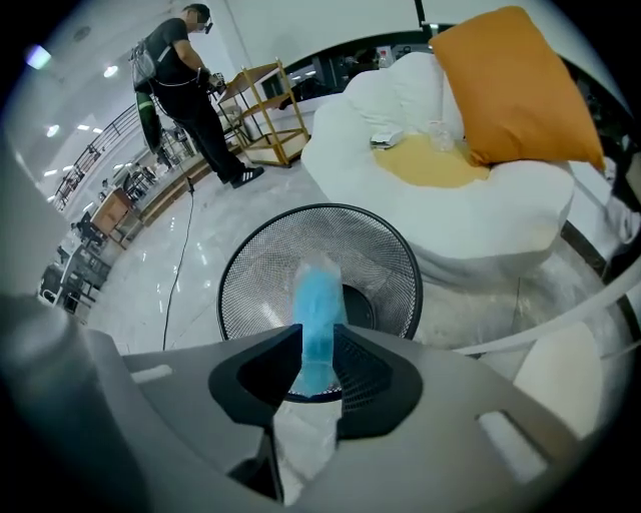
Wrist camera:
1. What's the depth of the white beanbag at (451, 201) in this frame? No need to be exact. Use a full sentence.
From where the picture was taken, the white beanbag at (451, 201) is about 10 in away.
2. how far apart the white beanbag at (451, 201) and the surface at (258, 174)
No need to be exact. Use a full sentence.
Measured point to point, the white beanbag at (451, 201) and the surface at (258, 174) are 47 in apart.
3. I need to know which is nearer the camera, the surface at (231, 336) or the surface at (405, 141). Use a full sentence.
Measured from the camera, the closer of the surface at (231, 336) and the surface at (405, 141) is the surface at (231, 336).
